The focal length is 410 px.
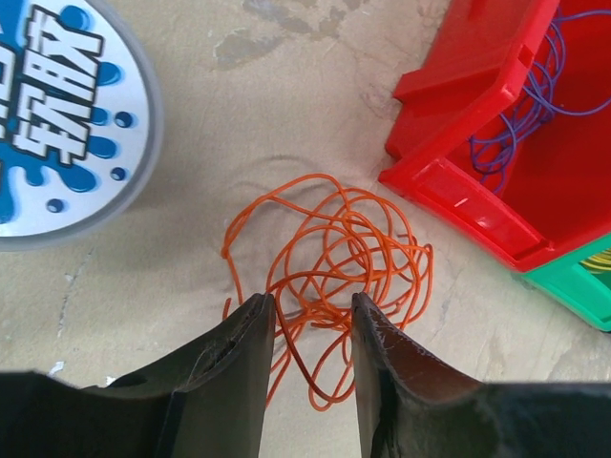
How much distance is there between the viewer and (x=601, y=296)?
0.851 feet

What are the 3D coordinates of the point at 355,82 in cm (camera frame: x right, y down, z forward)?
(2.6, -7.5, 20.9)

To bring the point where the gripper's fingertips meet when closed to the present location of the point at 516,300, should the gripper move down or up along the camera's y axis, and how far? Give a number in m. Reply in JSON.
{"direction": "down", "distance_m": 0.025}

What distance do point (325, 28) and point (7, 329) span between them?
0.184 meters

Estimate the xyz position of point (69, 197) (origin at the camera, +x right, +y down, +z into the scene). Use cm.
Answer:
(-5.5, -0.7, 9.9)

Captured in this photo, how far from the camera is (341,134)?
0.209 m

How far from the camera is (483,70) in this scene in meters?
0.161

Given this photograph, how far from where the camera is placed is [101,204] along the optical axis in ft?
0.334

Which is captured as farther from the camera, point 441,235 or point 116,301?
point 441,235

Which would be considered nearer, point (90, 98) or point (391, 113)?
point (90, 98)

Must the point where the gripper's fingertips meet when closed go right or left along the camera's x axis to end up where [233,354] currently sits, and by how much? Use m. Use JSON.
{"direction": "left", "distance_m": 0.018}

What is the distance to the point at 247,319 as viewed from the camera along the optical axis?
112 mm

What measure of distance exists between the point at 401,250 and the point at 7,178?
7.14 inches

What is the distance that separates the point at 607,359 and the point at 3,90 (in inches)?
18.28

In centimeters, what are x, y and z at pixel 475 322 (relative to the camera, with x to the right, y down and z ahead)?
(11.6, 6.3, 27.1)

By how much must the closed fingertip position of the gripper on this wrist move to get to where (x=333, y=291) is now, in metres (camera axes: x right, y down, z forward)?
(0.013, 0.006, 0.067)

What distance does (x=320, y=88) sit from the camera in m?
0.200

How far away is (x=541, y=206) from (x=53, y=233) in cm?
24.4

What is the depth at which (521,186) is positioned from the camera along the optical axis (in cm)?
25.4

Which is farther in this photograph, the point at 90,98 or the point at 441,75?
the point at 441,75

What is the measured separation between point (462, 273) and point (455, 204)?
78mm

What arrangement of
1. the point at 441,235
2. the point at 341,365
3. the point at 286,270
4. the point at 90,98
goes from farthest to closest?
the point at 441,235 → the point at 341,365 → the point at 286,270 → the point at 90,98

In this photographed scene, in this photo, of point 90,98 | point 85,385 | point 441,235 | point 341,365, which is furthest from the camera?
point 441,235

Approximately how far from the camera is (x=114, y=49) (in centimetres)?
9.9

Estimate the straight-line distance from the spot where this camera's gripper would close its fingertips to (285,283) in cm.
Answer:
5.6

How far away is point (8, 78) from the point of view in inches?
3.60

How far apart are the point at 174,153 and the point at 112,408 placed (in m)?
0.145
